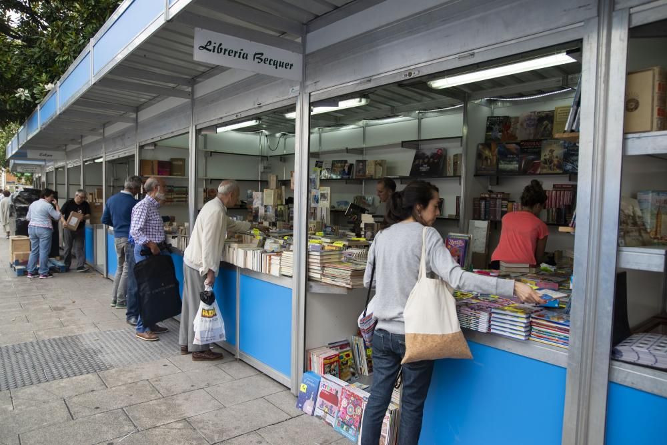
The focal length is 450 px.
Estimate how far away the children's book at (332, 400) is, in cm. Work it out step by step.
Endpoints: (335, 377), (320, 418)
True span ≈ 33.5 cm
Span in pixels = √((335 − 320)² + (418 − 377)²) = 44 px
Depth = focal length × true span ÷ span in pixels = 450 × 33.5 ÷ 44 = 342.6 cm
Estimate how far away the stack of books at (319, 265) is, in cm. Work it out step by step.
Endpoints: (307, 260), (341, 260)
True span ≈ 27.8 cm
Span in pixels = 341 − 307 = 34 px
Depth = focal length × true span ÷ span in pixels = 450 × 27.8 ÷ 34 = 367.9 cm
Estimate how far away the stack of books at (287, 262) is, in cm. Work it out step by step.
Endpoints: (287, 250), (286, 276)
True span ≈ 22.7 cm
Span in pixels = √((287 − 286)² + (276 − 250)²) = 26 px
Depth = focal length × true span ÷ span in pixels = 450 × 22.7 ÷ 26 = 392.9 cm
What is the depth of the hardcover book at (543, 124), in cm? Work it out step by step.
Endpoints: (545, 111), (543, 138)
True span ≈ 34.3 cm
Span in pixels = √((545 − 543)² + (138 − 111)²) = 27 px
Depth = focal length × true span ÷ span in pixels = 450 × 34.3 ÷ 27 = 571.7 cm
